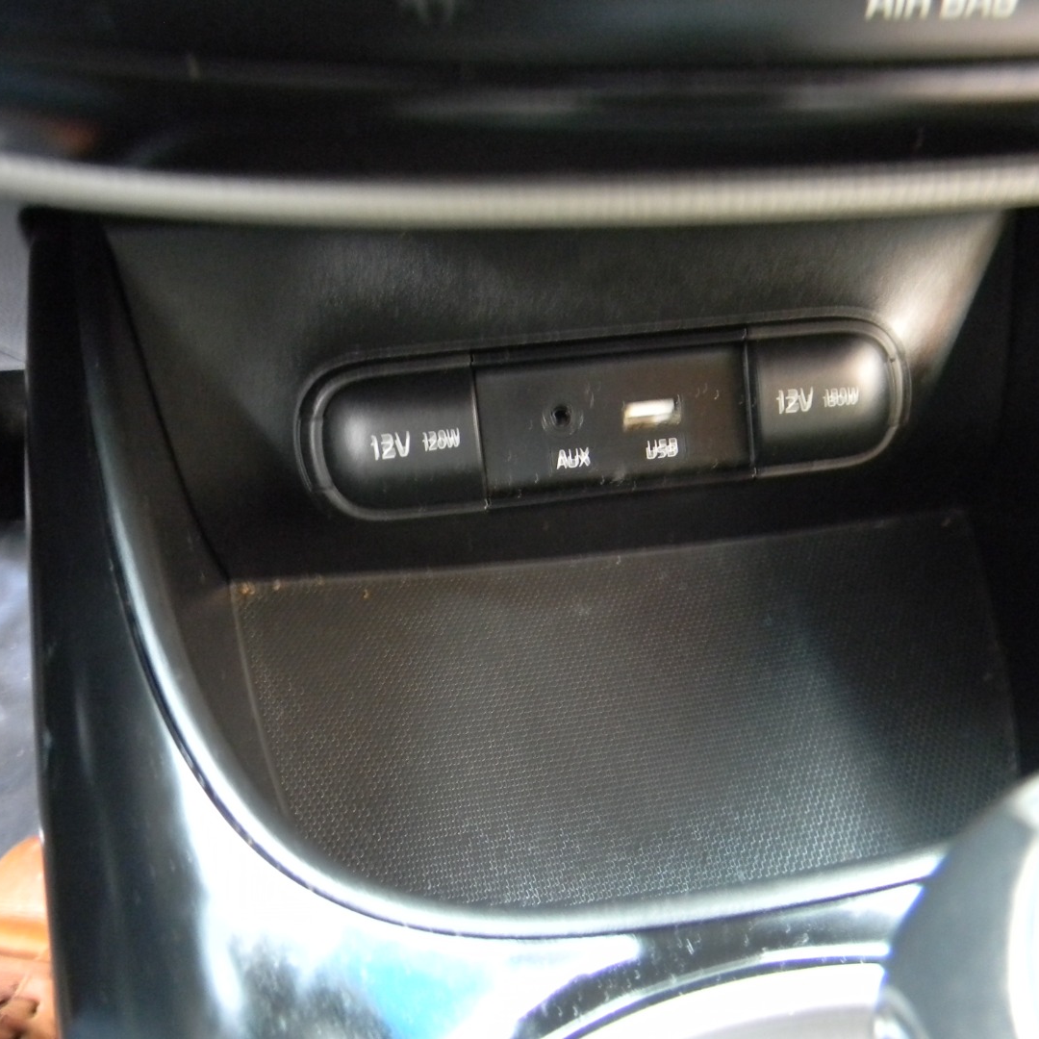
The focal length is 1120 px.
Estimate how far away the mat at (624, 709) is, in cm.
21.9
